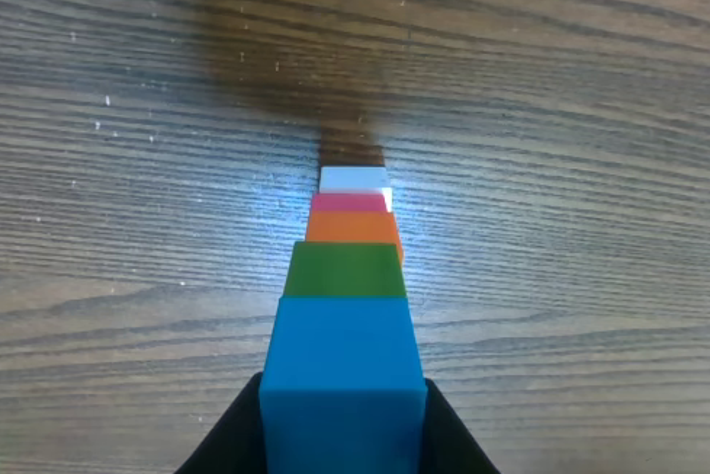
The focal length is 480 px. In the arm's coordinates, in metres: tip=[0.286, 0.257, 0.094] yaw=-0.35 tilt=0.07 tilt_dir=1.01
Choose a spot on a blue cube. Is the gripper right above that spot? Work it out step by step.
Blue cube: at (343, 383)
Spot straight below the gripper: (343, 402)
Error right in the picture ≈ -0.001 m
Error up in the picture ≈ 0.019 m
Picture right, in the arm's axes = (cos(yaw), sin(yaw)) = (cos(-0.35), sin(-0.35)) = (0.939, -0.343)
Picture up, in the arm's axes = (-sin(yaw), cos(yaw)) = (0.343, 0.939)
Move = error right × picture right + error up × picture up = -0.001 × (0.939, -0.343) + 0.019 × (0.343, 0.939) = (0.006, 0.018) m
New position = tip + move = (0.286, 0.257) + (0.006, 0.018) = (0.292, 0.275) m
Length of the move = √(0.006² + 0.018²) = 0.019 m
Lined up (within 0.02 m)? 0.019 < 0.02, so yes
